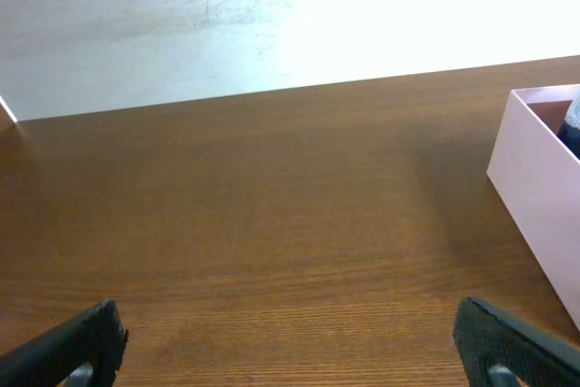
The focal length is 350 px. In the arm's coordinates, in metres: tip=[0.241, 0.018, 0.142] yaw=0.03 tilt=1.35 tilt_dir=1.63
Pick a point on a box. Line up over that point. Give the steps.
Box: pixel (575, 221)
Going straight down, the gripper lands: below the image
Gap right in the image ≈ 0.175 m
Gap up in the image ≈ 0.113 m
Image right, in the arm's axes = (cos(yaw), sin(yaw)) = (cos(0.03), sin(0.03)) = (1.000, 0.030)
Image up, in the arm's axes = (-sin(yaw), cos(yaw)) = (-0.030, 1.000)
Move = gap right * image right + gap up * image up = 0.175 * (1.000, 0.030) + 0.113 * (-0.030, 1.000) = (0.172, 0.118) m
Target = tip + move = (0.241, 0.018) + (0.172, 0.118) = (0.413, 0.136) m
Distance to move = sqrt(0.172^2 + 0.118^2) = 0.209 m
Lined up before the move (within 0.02 m)? 0.209 >= 0.02, so no
